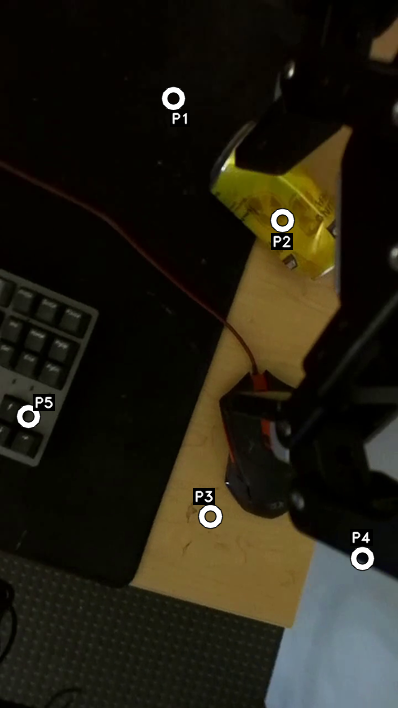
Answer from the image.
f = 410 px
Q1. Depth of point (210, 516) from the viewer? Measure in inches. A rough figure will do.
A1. 13 inches.

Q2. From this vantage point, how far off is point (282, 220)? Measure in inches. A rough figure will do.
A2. 12 inches.

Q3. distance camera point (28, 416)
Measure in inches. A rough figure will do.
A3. 12 inches.

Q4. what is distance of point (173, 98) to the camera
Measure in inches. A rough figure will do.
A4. 14 inches.

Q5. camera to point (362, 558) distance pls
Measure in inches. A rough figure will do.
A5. 3 inches.

